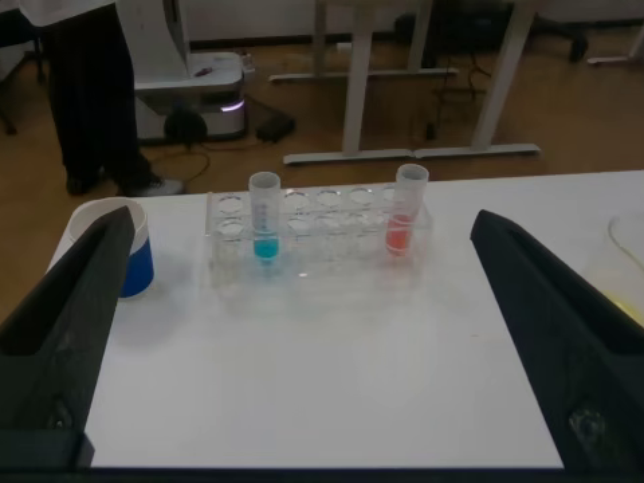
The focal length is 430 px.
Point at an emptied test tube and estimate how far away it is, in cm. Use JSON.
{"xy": [412, 175], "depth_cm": 43.2}
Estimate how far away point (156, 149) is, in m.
2.088
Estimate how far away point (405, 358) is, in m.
0.408
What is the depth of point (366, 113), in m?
2.330
